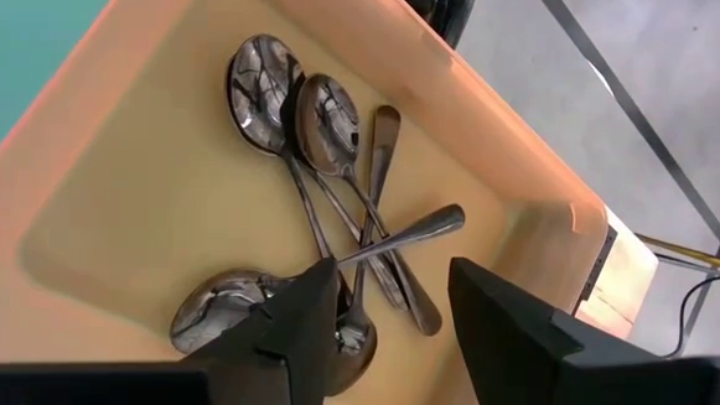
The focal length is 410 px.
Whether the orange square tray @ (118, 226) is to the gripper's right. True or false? false
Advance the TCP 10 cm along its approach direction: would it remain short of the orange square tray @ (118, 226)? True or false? false
